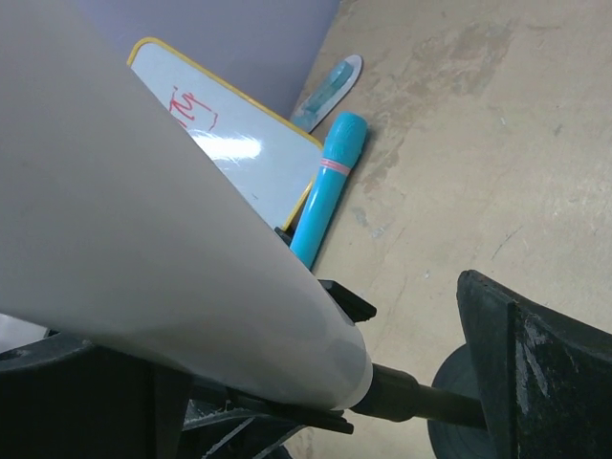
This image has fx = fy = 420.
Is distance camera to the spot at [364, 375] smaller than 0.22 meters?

Yes.

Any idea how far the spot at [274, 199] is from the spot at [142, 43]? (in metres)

0.247 meters.

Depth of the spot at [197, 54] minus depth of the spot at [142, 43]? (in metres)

0.143 meters.

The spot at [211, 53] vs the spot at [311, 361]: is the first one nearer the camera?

No.

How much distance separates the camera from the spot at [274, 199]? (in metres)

0.539 meters.

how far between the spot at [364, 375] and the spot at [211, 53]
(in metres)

0.649 meters.

